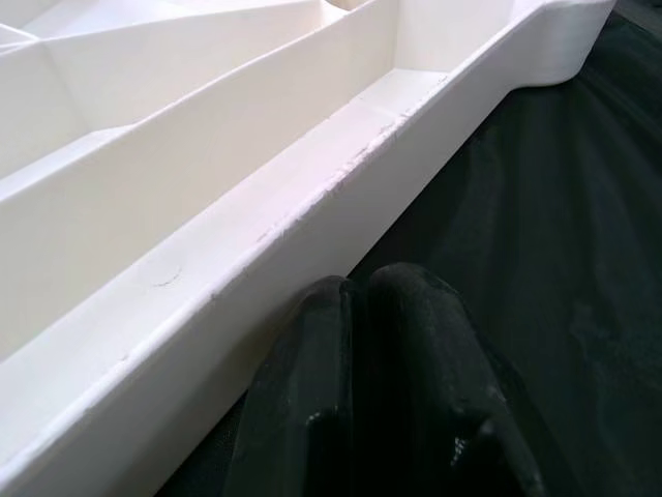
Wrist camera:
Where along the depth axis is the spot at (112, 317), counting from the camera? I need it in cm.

Around 11.8 cm.

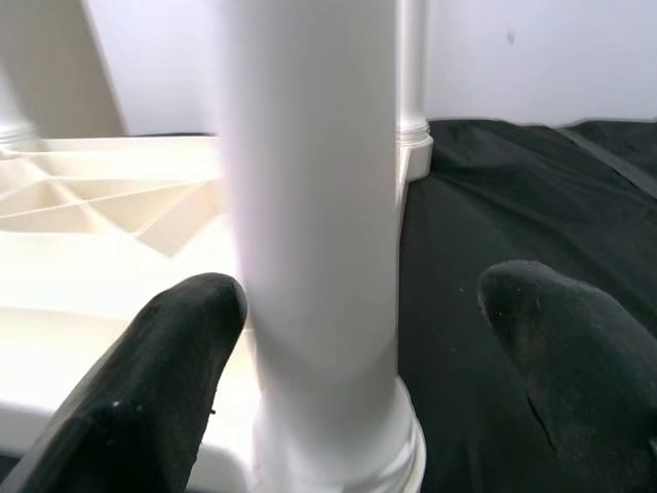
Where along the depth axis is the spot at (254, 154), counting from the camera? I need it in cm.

Around 8.1 cm.

